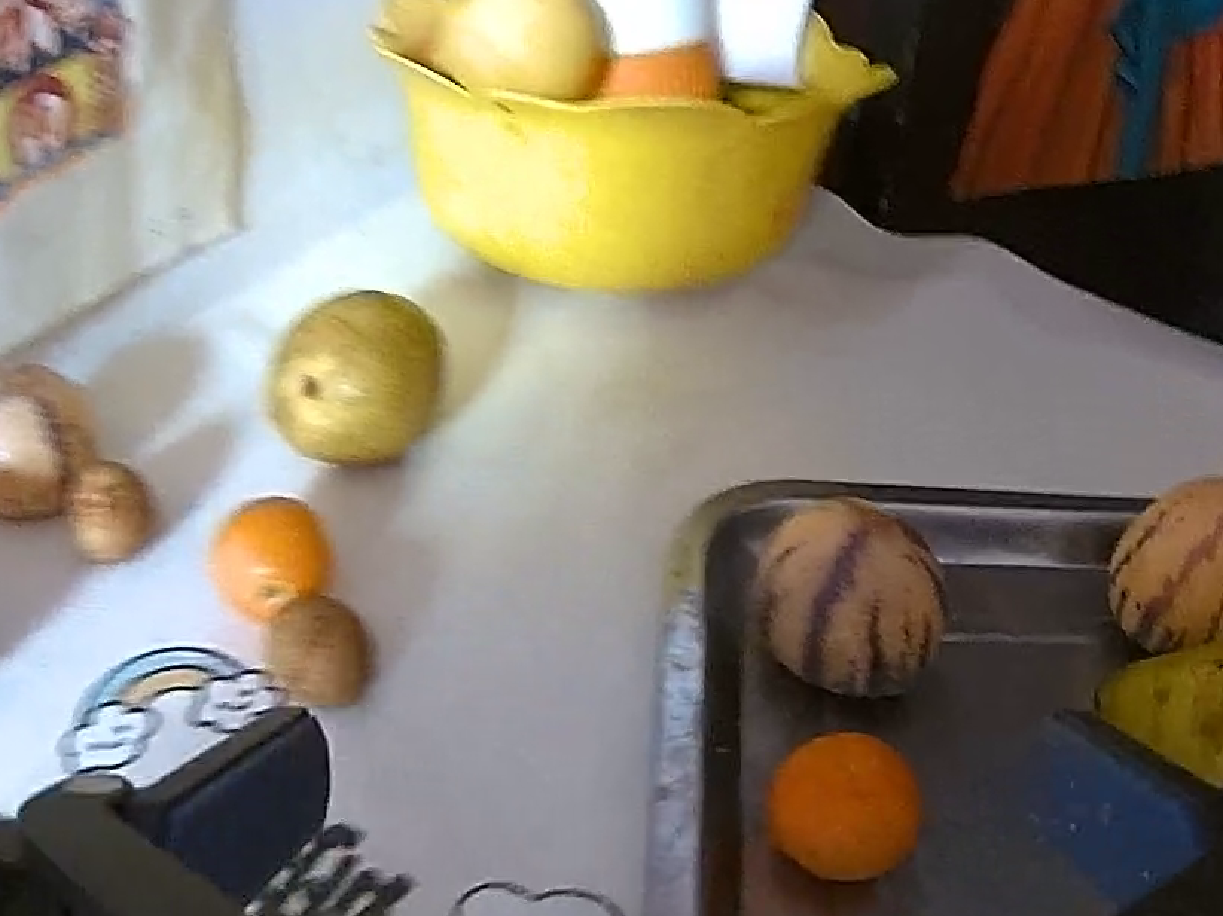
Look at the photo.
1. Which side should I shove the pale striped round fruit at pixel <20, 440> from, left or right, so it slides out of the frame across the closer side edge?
Right
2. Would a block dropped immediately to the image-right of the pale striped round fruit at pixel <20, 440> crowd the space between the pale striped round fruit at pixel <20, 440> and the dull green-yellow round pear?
Yes
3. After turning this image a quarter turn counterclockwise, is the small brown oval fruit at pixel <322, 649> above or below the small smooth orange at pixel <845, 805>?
Below
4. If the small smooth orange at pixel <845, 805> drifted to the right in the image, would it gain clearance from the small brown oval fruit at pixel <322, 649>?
Yes
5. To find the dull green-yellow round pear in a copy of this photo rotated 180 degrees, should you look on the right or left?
Right
